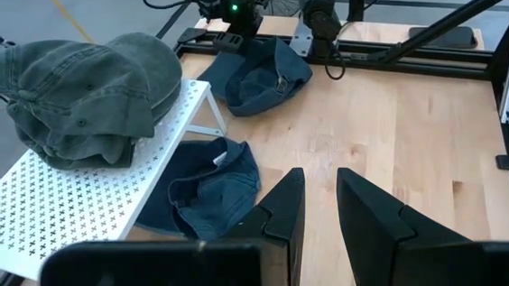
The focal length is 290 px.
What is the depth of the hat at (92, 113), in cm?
38.2
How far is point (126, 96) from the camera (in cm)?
36.4
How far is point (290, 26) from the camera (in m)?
0.786
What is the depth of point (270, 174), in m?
0.525
